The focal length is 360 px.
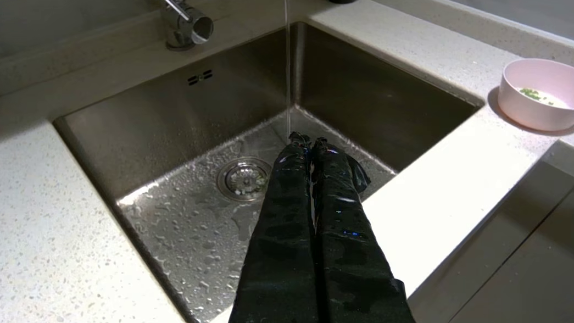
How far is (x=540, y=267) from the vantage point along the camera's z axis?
22.50 inches

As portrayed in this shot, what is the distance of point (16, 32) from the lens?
0.501m

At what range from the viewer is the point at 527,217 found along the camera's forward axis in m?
0.548

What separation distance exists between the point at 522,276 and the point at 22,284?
0.707m

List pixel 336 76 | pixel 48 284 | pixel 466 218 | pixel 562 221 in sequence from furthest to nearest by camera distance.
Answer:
1. pixel 336 76
2. pixel 562 221
3. pixel 466 218
4. pixel 48 284

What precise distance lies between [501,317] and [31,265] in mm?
789

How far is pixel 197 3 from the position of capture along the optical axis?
657 mm

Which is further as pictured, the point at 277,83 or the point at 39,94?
the point at 277,83

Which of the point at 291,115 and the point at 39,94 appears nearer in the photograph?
the point at 39,94

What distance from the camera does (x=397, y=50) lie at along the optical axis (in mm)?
629

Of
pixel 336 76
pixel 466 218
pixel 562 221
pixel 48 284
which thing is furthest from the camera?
pixel 336 76

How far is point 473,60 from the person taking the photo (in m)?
0.616

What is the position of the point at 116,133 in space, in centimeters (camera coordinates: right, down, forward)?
(-26.2, -4.3, 54.6)

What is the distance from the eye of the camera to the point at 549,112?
47.3 cm

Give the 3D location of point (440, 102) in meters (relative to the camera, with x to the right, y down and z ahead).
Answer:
(0.246, -0.093, 0.580)

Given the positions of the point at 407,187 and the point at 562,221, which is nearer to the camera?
the point at 407,187

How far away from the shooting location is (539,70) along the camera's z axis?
56.6cm

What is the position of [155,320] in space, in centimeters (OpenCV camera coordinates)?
(-10.9, 13.2, 28.7)

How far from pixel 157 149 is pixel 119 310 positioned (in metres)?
0.359

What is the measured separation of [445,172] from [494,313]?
44.6 centimetres

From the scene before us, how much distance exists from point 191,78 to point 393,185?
368mm

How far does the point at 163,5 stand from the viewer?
563mm

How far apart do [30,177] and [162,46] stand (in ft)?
1.036
